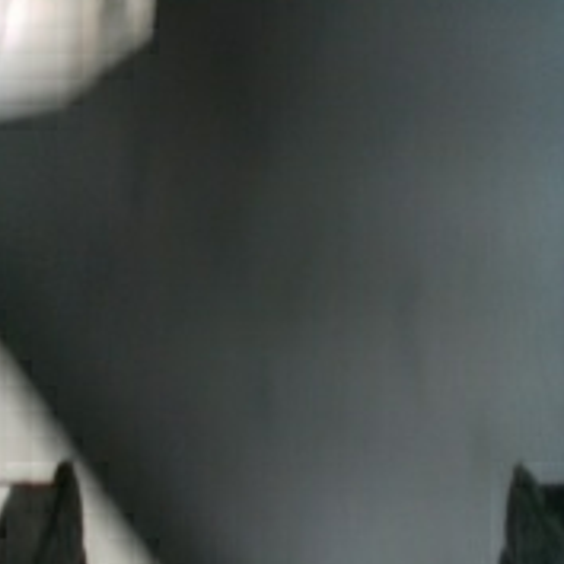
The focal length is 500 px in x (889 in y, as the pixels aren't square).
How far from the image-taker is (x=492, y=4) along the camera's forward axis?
0.16m

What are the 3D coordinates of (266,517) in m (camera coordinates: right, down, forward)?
(-0.006, 0.052, 0.201)

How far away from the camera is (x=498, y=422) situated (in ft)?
0.61

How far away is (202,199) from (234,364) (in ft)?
0.12

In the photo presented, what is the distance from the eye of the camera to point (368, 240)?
0.18m

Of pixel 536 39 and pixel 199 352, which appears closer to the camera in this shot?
pixel 536 39

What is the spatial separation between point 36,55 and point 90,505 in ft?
0.32

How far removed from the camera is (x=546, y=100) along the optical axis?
0.542ft

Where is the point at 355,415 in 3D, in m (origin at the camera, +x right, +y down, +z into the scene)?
(0.027, 0.028, 0.190)

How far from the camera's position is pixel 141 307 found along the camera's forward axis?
186 millimetres

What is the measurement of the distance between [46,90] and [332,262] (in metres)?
0.11

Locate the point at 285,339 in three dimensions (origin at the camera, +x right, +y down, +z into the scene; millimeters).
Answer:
(1, 12, 186)

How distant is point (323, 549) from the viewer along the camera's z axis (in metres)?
0.20

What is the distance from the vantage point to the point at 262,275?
18.1cm

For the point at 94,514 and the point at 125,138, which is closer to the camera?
the point at 125,138

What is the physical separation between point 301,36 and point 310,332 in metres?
0.06

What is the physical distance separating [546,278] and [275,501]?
0.11m

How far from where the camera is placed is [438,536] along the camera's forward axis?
0.20 m

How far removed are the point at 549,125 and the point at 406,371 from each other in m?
0.07

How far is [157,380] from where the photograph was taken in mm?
191
